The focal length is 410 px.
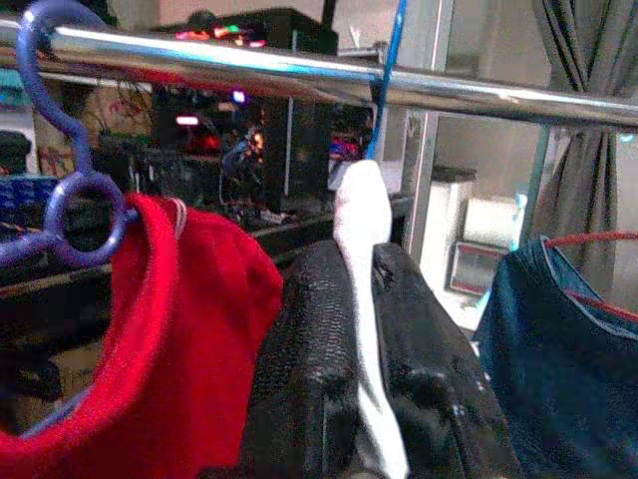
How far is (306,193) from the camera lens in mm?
966

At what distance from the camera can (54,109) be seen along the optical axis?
0.165m

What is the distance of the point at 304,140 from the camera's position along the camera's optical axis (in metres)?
0.922

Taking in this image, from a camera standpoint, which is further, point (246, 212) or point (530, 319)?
point (246, 212)

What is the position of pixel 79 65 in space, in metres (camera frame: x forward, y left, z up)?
(0.173, 0.105, 0.074)

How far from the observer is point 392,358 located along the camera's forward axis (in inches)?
2.54

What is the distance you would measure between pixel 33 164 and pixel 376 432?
3.726ft

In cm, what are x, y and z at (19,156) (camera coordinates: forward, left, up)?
(85.7, 64.5, 17.5)

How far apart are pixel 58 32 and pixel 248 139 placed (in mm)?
808

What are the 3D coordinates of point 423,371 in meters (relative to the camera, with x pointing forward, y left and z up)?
(0.062, -0.015, -0.020)

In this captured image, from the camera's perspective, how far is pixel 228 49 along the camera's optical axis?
0.189 m

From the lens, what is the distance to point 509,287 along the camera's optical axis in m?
0.484

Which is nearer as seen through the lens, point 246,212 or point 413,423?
point 413,423

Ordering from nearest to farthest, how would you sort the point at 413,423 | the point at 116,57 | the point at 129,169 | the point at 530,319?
the point at 413,423, the point at 116,57, the point at 530,319, the point at 129,169

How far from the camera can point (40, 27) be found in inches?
6.37

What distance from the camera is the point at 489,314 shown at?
50.8 cm

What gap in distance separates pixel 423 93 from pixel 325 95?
5.2 centimetres

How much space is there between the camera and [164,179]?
89.2 centimetres

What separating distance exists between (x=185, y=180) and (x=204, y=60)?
79.3 cm

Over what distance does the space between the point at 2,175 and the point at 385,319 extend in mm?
997

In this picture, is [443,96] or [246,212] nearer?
[443,96]

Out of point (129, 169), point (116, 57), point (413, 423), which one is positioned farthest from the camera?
point (129, 169)

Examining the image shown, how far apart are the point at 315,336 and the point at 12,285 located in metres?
0.547
